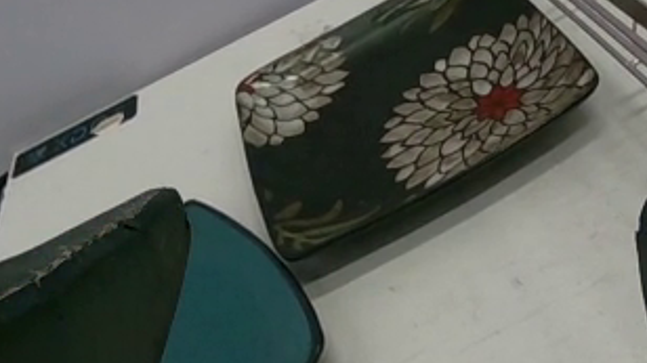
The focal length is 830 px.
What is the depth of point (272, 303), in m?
0.404
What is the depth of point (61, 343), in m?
0.102
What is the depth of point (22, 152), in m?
0.671
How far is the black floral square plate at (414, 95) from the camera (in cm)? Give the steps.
Actual size ≈ 19.6 cm
Opposite edges: (253, 182), (548, 21)
Size in pixels = √((548 − 253)² + (182 − 21)²) = 336 px
Depth = focal length × actual size ÷ size in pixels = 830 × 19.6 ÷ 336 = 48.4 cm
